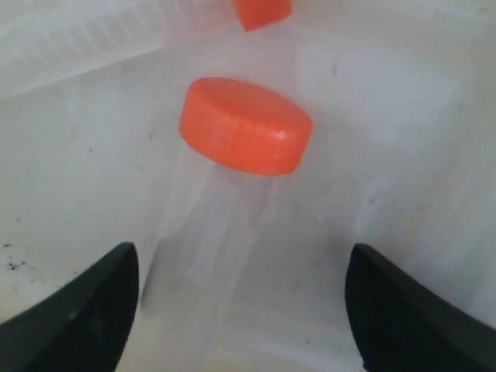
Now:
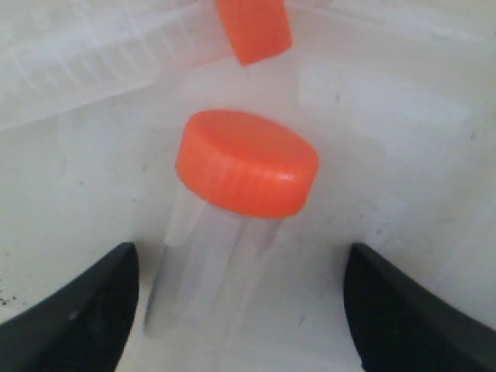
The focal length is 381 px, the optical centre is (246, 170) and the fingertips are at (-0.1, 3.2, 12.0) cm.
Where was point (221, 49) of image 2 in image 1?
[226, 18]
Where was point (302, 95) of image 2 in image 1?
[299, 67]
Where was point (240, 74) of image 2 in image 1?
[244, 45]
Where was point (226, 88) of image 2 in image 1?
[230, 58]
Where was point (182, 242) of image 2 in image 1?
[182, 204]
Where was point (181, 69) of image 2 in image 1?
[189, 37]
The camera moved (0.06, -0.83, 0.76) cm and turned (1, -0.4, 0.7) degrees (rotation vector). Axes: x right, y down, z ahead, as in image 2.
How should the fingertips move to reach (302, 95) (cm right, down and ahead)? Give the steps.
In image 1: (299, 67)
Lens distortion: small
Corrected for the turn = (299, 67) rotated by (-1, 0.4, -0.7) degrees = (300, 73)
Disparity in y = 73 - 95 = -22 px
Pixels from centre = 73 - 170 = -97 px
Depth = (focal length * move down - pixels from centre * move ahead) / disparity = (381 * (-0.83) - (-97) * 0.76) / (-22) = (-316.23 - (-73.72)) / (-22) = -242.51 / (-22) = 11.0 cm
Right of the camera = (x - centre x) * depth / focal length = (302 - 246) * 11.0 / 381 = 1.6 cm
Down from the camera = (y - centre y) * depth / focal length = (95 - 170) * 11.0 / 381 = -2.2 cm
From the fingertips = (right, down, depth) - fingertips = (1.6, -2.2, 11.0) - (-0.1, 3.2, 12.0) = (1.7, -5.4, -1.0) cm
Is that point where the fingertips would close? no
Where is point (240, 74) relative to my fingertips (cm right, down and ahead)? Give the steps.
In image 1: (244, 45)
Lens distortion: small
Corrected for the turn = (244, 45) rotated by (-1, 0.4, -0.7) degrees = (245, 52)
Disparity in y = 52 - 74 = -22 px
Pixels from centre = 52 - 170 = -118 px
Depth = (focal length * move down - pixels from centre * move ahead) / disparity = (381 * (-0.83) - (-118) * 0.76) / (-22) = (-316.23 - (-89.68)) / (-22) = -226.55 / (-22) = 10.3 cm
Right of the camera = (x - centre x) * depth / focal length = (240 - 246) * 10.3 / 381 = -0.2 cm
Down from the camera = (y - centre y) * depth / focal length = (74 - 170) * 10.3 / 381 = -2.6 cm
From the fingertips = (right, down, depth) - fingertips = (-0.2, -2.6, 10.3) - (-0.1, 3.2, 12.0) = (-0.1, -5.8, -1.7) cm
Is that point where the fingertips would close? no
